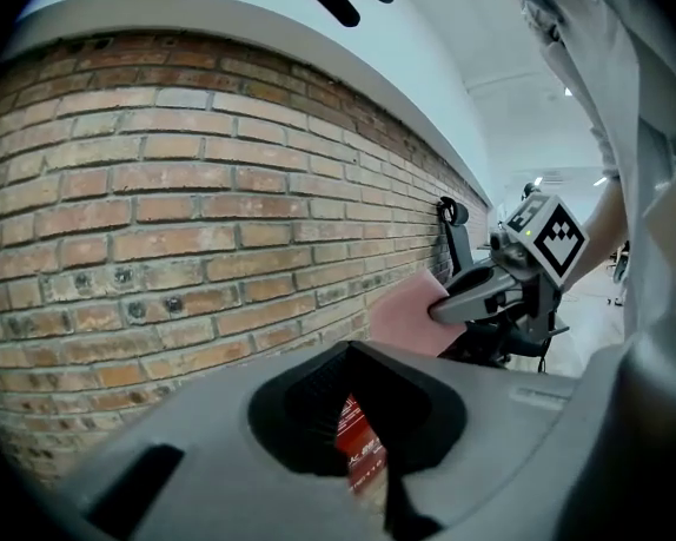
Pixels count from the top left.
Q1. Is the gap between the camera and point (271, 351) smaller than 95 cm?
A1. Yes

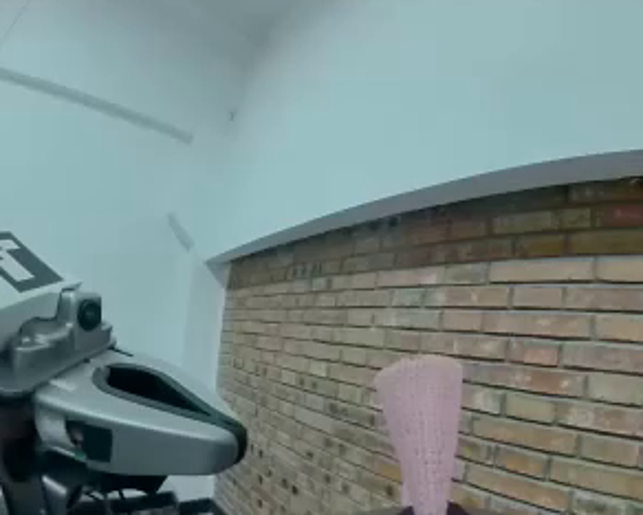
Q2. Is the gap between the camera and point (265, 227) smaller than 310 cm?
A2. Yes

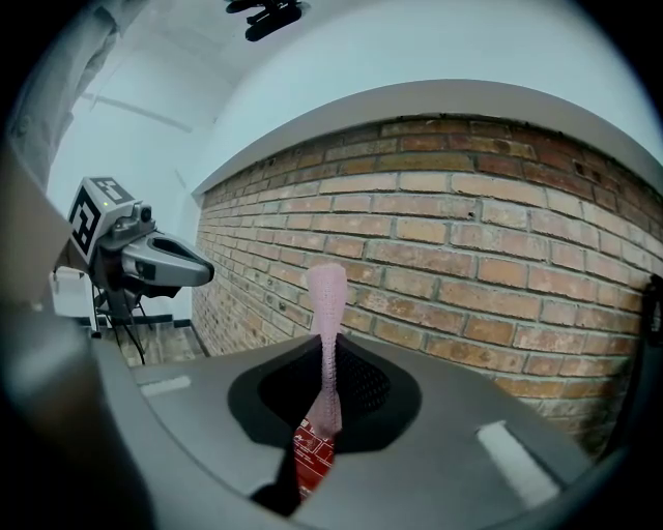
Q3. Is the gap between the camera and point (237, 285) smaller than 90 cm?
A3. Yes

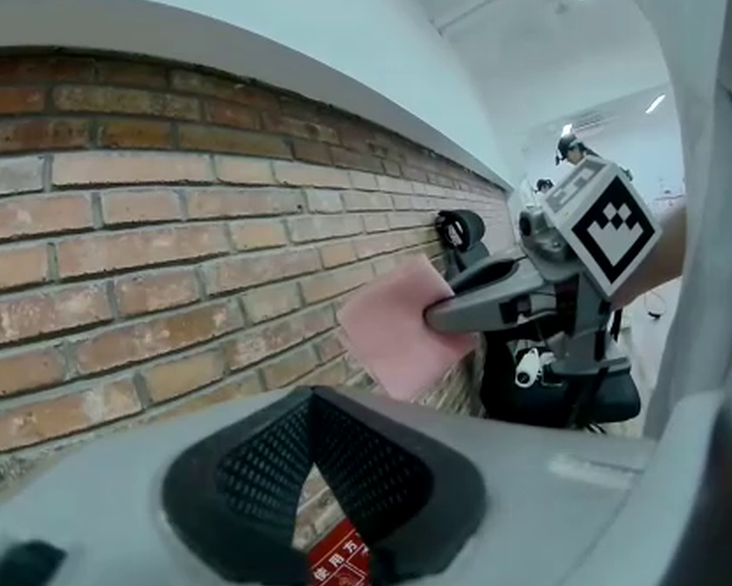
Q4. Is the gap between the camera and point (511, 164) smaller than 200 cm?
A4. No

